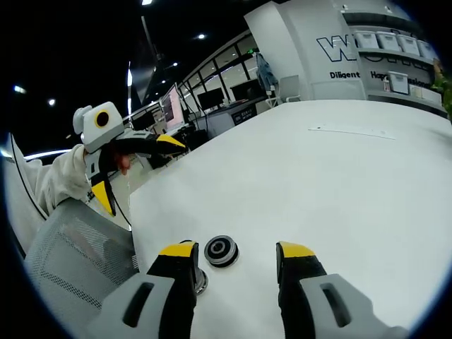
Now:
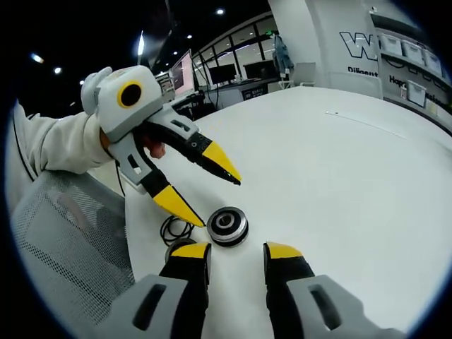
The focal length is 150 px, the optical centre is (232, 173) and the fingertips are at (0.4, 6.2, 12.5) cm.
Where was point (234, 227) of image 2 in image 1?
[225, 251]
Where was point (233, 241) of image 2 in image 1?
[225, 262]
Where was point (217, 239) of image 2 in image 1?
[212, 261]
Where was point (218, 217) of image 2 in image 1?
[212, 244]
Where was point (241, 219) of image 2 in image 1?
[230, 244]
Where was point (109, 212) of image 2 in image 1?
[116, 245]
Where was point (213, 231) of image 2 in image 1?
[209, 255]
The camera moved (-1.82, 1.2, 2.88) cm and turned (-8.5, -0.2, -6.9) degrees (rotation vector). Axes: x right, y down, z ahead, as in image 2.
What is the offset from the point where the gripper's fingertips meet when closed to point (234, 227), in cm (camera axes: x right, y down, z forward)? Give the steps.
In image 1: (225, 251)
Lens distortion: small
With the camera's turn undone = (225, 251) rotated by (8.5, 0.2, 6.9) degrees = (218, 223)
Shift in x = 218 - 234 = -16 px
Pixels from centre = 218 - 232 = -14 px
Depth = (focal length * move right - pixels from centre * move ahead) / shift = (150 * (-1.82) - (-14) * 2.88) / (-16) = (-273 - (-40.32)) / (-16) = -232.68 / (-16) = 14.5 cm
Right of the camera ~ 0.2 cm
Down from the camera ~ 5.5 cm
Offset = (right, down, depth) - fingertips = (0.2, 5.5, 14.5) - (0.4, 6.2, 12.5) = (-0.2, -0.7, 2.0) cm
Would closing now pinch that exact spot? no
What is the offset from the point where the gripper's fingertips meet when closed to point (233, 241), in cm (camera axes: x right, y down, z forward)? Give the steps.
In image 1: (225, 262)
Lens distortion: too large to triangulate
Estimated depth ~ 13.2 cm
Right of the camera ~ 0.1 cm
Down from the camera ~ 6.4 cm
Offset = (right, down, depth) - fingertips = (0.1, 6.4, 13.2) - (0.4, 6.2, 12.5) = (-0.3, 0.2, 0.7) cm
Would closing now pinch that exact spot? maybe
